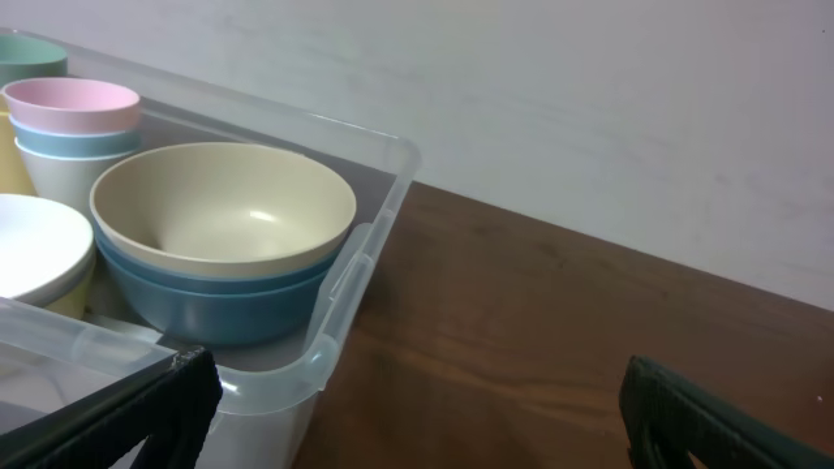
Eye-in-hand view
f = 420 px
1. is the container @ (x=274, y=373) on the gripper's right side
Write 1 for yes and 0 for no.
0
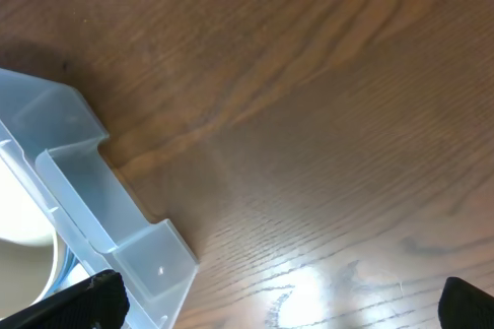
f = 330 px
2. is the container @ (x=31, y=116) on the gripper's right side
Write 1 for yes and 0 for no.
0
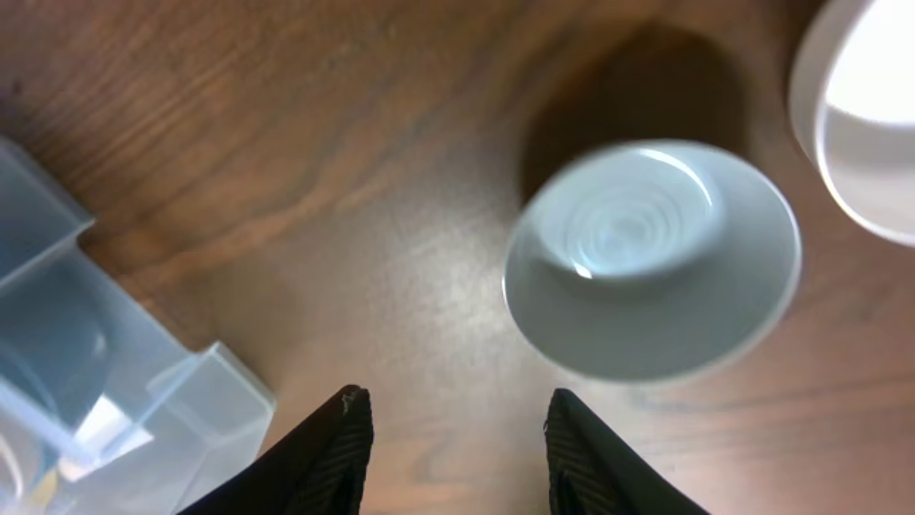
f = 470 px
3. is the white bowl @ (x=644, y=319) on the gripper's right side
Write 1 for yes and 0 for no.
1
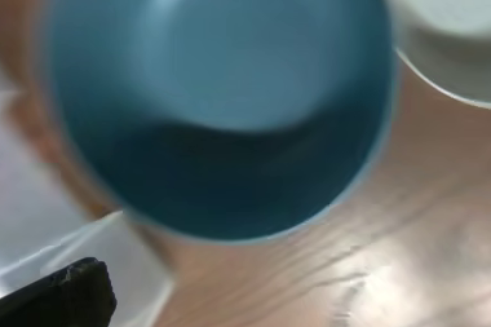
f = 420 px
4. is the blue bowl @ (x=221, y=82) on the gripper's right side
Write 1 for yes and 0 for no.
0
